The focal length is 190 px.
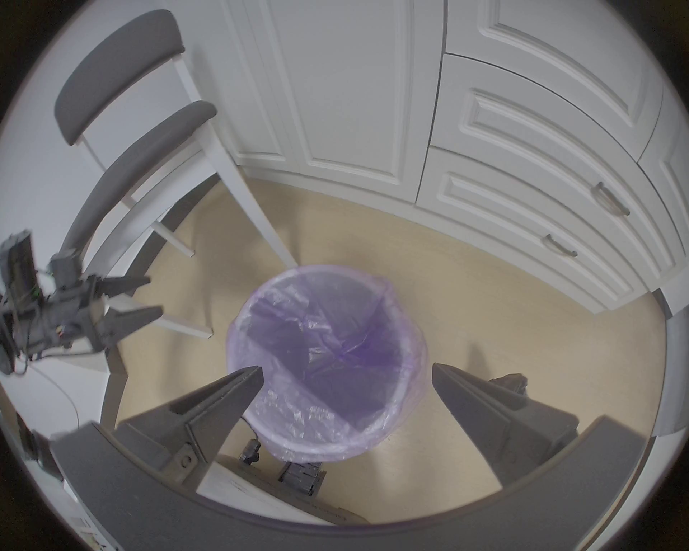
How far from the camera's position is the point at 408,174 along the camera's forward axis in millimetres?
413

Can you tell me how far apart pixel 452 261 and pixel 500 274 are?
159 mm

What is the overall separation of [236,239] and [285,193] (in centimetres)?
26.5

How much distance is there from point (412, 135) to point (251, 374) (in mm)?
458

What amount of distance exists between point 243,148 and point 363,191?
52.5 centimetres

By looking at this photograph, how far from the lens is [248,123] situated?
0.467 m

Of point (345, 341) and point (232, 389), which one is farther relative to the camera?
point (345, 341)

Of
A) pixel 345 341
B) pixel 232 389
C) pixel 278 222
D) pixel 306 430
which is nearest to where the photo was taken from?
pixel 232 389

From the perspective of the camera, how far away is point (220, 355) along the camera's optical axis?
446 millimetres

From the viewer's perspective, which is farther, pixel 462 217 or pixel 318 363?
pixel 462 217

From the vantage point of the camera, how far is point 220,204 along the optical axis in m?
0.739

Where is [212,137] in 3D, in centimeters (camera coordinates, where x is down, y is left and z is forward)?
(-17.9, 16.9, 17.3)

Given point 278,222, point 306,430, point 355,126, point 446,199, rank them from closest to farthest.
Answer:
point 306,430 → point 355,126 → point 446,199 → point 278,222

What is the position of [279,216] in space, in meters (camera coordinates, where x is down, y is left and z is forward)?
(-0.217, 0.237, 0.640)

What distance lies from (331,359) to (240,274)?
1.393 ft

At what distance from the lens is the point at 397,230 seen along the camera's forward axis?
0.551 meters

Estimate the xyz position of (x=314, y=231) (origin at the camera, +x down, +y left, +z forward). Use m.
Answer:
(-0.143, 0.096, 0.588)

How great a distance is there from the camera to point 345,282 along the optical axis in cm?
24.0

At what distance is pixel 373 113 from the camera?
0.313m

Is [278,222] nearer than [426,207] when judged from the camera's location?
No

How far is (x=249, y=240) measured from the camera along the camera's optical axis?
1.997 feet

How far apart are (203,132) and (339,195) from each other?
499mm

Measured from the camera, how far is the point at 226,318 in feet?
1.614
